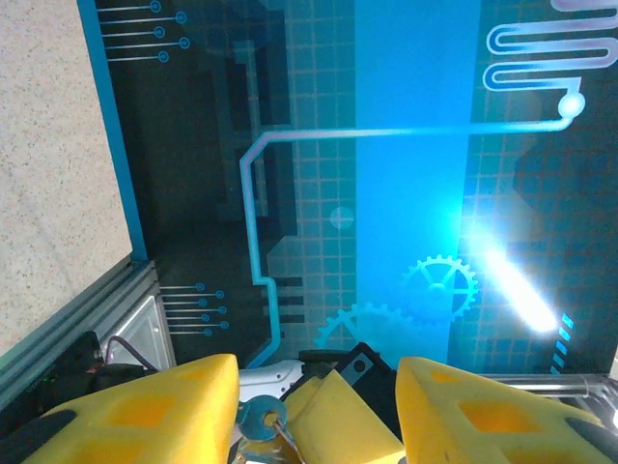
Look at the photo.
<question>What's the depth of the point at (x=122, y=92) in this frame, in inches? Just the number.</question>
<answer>25.3</answer>
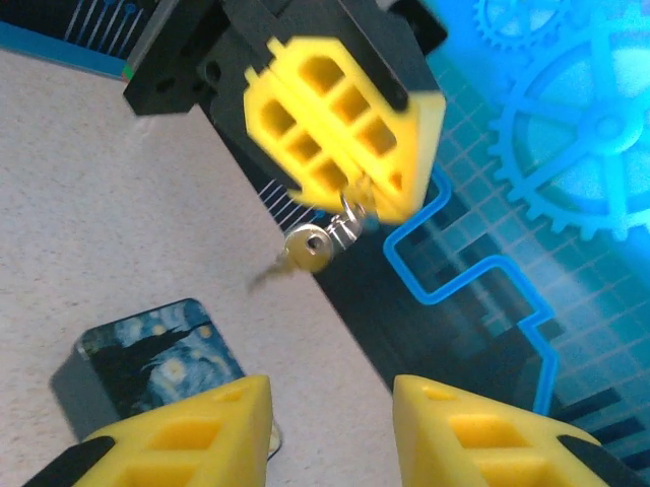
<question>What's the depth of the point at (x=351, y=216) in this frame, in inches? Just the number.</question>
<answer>5.0</answer>
